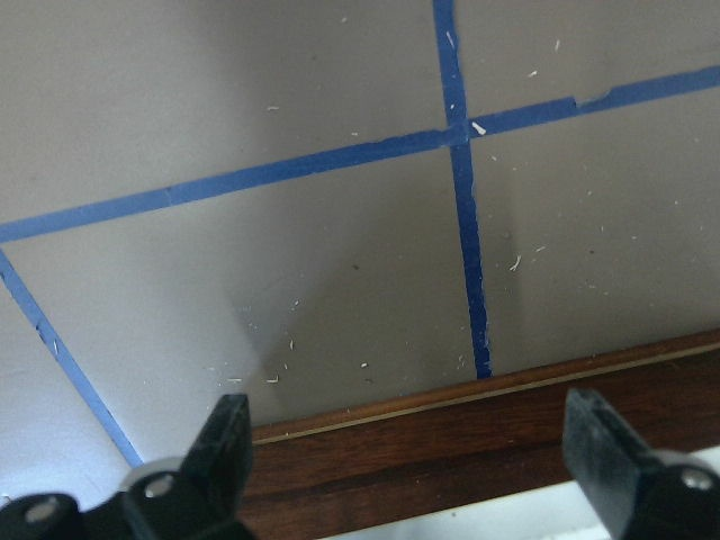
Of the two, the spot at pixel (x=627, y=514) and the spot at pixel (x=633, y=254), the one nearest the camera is the spot at pixel (x=627, y=514).
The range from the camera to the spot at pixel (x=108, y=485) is 37 centimeters.
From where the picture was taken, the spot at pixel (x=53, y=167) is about 25 centimeters away.
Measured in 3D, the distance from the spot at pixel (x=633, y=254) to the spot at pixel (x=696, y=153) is 6 centimeters.
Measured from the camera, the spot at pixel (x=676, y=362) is 31 centimeters away.
